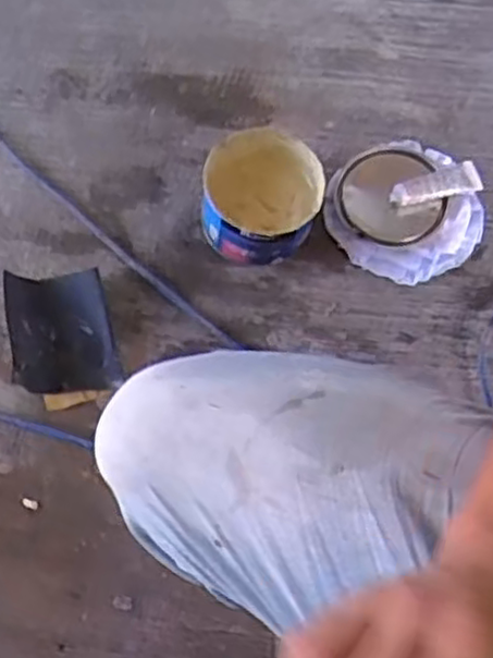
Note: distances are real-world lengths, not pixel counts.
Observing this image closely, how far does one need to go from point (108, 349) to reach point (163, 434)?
1.093ft

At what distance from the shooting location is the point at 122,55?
106.0 cm

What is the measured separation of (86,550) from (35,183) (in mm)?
453

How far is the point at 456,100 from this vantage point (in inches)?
42.19

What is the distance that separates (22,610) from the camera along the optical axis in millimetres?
758

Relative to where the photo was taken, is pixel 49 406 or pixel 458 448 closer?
pixel 458 448

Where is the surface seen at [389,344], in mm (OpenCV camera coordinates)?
(165, 20, 913)

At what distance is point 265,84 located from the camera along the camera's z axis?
1051 mm

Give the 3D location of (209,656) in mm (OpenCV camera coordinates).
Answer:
(-37, 330, 759)

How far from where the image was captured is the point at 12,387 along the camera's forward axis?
83.5cm

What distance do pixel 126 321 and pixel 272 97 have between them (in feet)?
1.21

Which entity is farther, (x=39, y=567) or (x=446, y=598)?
(x=39, y=567)

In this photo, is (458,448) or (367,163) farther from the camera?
(367,163)

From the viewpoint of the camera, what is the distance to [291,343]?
0.90 m

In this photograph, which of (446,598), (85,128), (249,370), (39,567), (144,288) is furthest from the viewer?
(85,128)

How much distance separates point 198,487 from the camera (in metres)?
0.53

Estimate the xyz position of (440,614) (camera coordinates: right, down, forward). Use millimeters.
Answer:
(76, 112, 300)

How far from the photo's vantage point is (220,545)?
52.4 cm

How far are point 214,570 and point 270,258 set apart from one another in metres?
0.46

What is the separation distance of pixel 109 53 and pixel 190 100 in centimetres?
13.8

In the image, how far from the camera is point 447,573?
34.5 cm

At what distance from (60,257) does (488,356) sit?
51.3 centimetres

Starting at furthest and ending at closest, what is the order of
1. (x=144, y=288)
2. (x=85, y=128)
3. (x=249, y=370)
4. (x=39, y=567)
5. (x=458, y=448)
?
(x=85, y=128) > (x=144, y=288) > (x=39, y=567) > (x=249, y=370) > (x=458, y=448)
